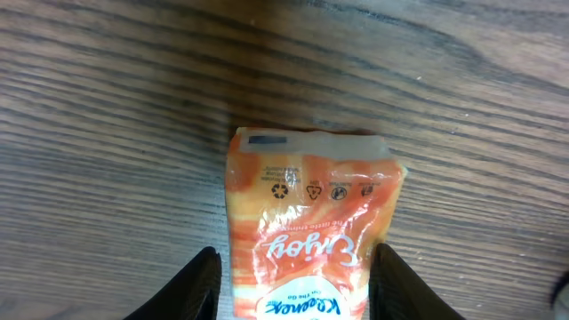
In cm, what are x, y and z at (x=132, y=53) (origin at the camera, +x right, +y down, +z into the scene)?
(-4.8, -3.4, 9.1)

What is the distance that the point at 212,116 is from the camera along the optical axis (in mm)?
100

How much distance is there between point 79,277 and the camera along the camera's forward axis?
0.452ft

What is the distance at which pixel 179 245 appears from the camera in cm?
12.9

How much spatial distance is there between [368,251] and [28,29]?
126mm

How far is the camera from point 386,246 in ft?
0.288

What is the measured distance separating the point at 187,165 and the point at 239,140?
29mm

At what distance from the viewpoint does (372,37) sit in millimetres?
89

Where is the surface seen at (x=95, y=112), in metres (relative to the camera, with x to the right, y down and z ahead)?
(-0.066, -0.017, 0.099)

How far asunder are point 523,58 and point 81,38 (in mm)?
140

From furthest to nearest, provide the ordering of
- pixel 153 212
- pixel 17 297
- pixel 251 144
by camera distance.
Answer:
pixel 17 297 > pixel 153 212 > pixel 251 144

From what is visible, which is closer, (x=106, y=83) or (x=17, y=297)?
(x=106, y=83)

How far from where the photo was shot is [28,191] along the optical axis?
0.375ft

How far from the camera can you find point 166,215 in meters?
0.121

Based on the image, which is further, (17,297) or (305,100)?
(17,297)

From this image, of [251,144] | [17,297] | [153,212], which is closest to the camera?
[251,144]

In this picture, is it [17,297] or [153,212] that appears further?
[17,297]

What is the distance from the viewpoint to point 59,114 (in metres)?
0.099

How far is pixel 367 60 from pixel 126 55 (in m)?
0.077

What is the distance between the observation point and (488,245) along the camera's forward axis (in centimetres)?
13.1

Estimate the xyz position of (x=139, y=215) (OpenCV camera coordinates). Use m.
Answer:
(-0.062, 0.023, 0.121)

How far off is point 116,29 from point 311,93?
0.063 meters

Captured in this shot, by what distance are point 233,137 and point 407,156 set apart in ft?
0.213
